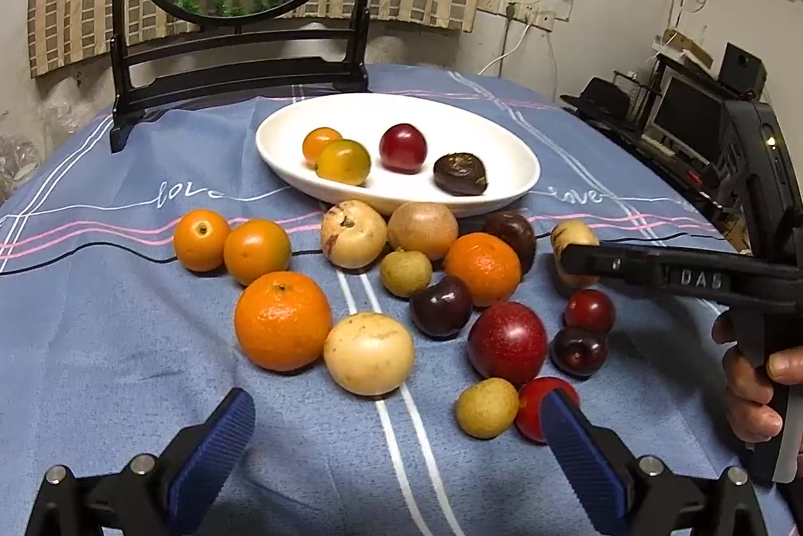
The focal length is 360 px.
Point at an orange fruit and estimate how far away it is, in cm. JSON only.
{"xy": [281, 311], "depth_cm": 14.3}
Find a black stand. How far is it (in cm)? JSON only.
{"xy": [294, 71], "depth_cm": 42.2}
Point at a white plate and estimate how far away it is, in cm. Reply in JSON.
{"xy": [361, 118], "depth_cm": 36.6}
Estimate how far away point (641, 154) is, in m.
0.941
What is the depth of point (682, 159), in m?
1.076
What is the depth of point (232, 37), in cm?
34.7
